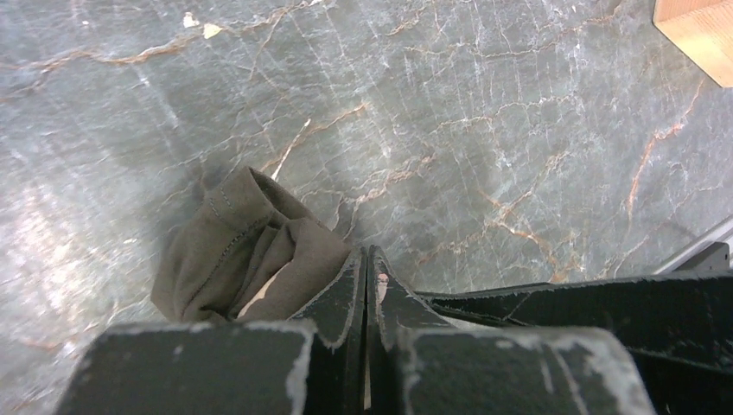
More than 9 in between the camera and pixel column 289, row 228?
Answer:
no
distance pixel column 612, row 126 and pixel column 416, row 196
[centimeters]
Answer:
approximately 19.1 cm
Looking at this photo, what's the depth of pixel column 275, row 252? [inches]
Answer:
approximately 5.2 in
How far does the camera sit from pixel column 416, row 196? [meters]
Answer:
approximately 0.192 m
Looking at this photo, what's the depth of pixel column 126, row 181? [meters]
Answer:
approximately 0.129 m
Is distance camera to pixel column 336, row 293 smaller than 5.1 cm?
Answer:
no
